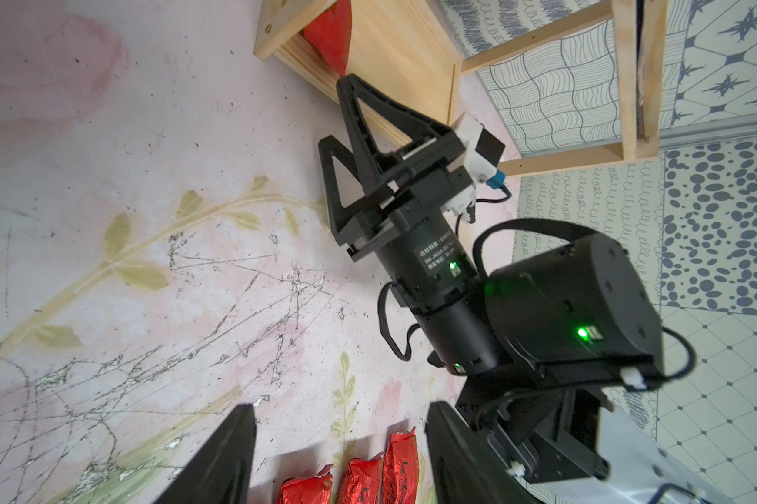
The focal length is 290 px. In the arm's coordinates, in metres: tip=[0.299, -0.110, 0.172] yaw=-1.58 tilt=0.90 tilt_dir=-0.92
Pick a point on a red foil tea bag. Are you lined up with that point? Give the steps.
Red foil tea bag: pixel (305, 493)
Going straight down, the gripper lands at: (185, 336)
Gap right in the picture: about 0.093 m
Gap up in the picture: about -0.141 m
Picture right, in the arm's axes = (cos(yaw), sin(yaw)) = (cos(-1.58), sin(-1.58)) = (-0.009, -1.000)
Picture up, in the arm's axes = (-sin(yaw), cos(yaw)) = (1.000, -0.009)
Move = gap right * picture right + gap up * picture up = 0.093 * (-0.009, -1.000) + (-0.141) * (1.000, -0.009) = (-0.142, -0.092) m
Target = tip + move = (0.299, -0.110) + (-0.142, -0.092) = (0.157, -0.202) m
Distance to move = sqrt((-0.142)^2 + (-0.092)^2) = 0.169 m
Lined up (within 0.02 m)? 0.169 >= 0.02, so no
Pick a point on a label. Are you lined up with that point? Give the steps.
Label: pixel (438, 252)
Going straight down, the gripper lands at: (185, 336)
Gap right in the picture: about 0.114 m
Gap up in the picture: about 0.054 m
Picture right, in the arm's axes = (cos(yaw), sin(yaw)) = (cos(-1.58), sin(-1.58)) = (-0.009, -1.000)
Picture up, in the arm's axes = (-sin(yaw), cos(yaw)) = (1.000, -0.009)
Move = gap right * picture right + gap up * picture up = 0.114 * (-0.009, -1.000) + 0.054 * (1.000, -0.009) = (0.053, -0.114) m
Target = tip + move = (0.299, -0.110) + (0.053, -0.114) = (0.352, -0.224) m
Distance to move = sqrt(0.053^2 + (-0.114)^2) = 0.126 m
Lined up (within 0.02 m)? 0.126 >= 0.02, so no
